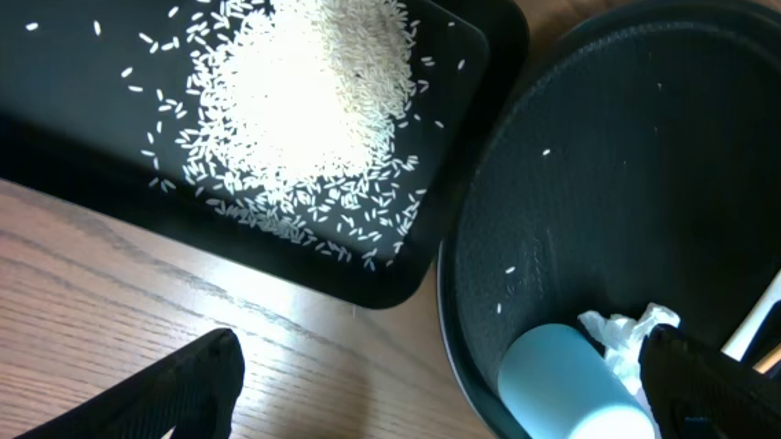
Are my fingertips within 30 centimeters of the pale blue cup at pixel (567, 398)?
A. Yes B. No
A

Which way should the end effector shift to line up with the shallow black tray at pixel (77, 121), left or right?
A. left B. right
A

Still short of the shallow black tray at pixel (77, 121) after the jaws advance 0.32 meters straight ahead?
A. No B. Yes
A

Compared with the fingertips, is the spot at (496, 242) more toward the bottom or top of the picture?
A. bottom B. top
B

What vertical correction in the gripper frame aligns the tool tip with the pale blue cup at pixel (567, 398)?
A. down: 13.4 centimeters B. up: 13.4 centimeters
A

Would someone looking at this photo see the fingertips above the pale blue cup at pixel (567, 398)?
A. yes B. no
A

